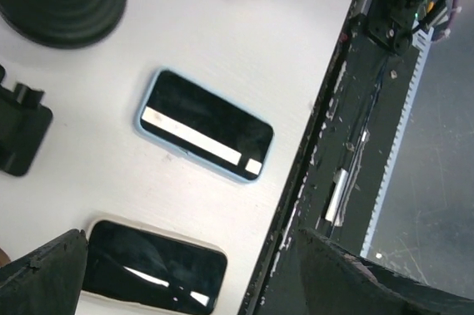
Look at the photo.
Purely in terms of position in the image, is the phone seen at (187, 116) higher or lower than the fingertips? higher
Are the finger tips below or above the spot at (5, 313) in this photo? above
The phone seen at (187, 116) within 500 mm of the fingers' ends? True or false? true
